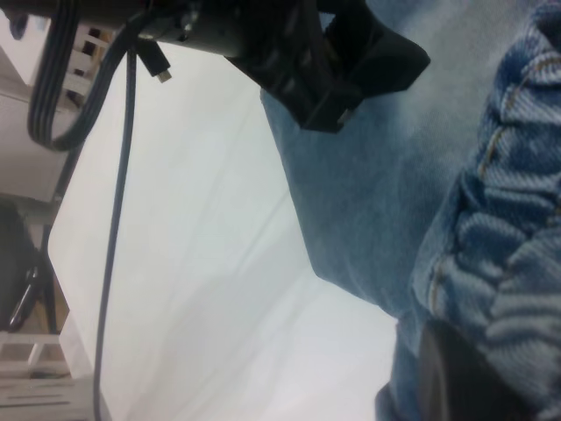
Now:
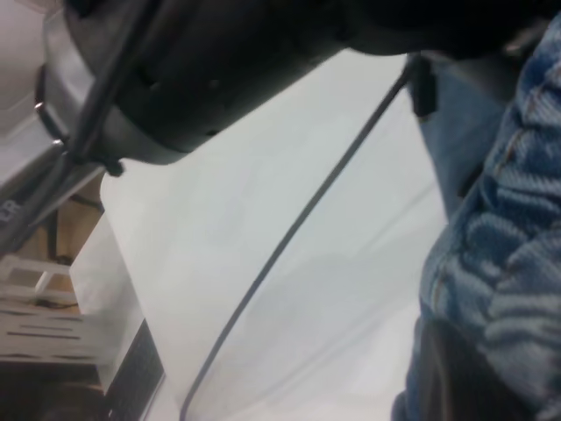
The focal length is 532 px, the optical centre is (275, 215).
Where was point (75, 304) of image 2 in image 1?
[69, 372]
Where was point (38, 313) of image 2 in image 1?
[26, 384]
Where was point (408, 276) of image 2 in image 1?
[276, 278]
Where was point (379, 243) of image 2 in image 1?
[253, 252]
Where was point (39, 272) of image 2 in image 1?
[29, 344]
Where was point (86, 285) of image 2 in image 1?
[74, 350]
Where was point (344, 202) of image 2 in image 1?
[227, 220]
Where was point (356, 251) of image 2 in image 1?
[238, 263]
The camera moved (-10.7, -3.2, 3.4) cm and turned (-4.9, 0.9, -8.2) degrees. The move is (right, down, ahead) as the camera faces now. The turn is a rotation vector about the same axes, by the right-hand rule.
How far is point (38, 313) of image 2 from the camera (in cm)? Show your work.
Same point in image 1: (26, 384)
Lens distortion: small
Corrected for the turn = (26, 384) rotated by (4.9, -0.9, 8.2) degrees = (3, 299)
Parallax in x = 3 - 38 = -35 px
Pixels from centre = 3 - 275 = -272 px
Depth = (focal length * move right - pixels from centre * move ahead) / parallax = (532 * (-10.7) - (-272) * 3.4) / (-35) = (-5692.4 - (-924.8)) / (-35) = -4767.6 / (-35) = 136.2 cm
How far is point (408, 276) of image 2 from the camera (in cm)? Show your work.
Same point in image 1: (276, 278)
Lens distortion: small
Corrected for the turn = (276, 278) rotated by (4.9, -0.9, 8.2) degrees = (262, 231)
Parallax in x = 262 - 408 = -146 px
Pixels from centre = 262 - 275 = -13 px
Depth = (focal length * move right - pixels from centre * move ahead) / parallax = (532 * (-10.7) - (-13) * 3.4) / (-146) = (-5692.4 - (-44.2)) / (-146) = -5648.2 / (-146) = 38.7 cm
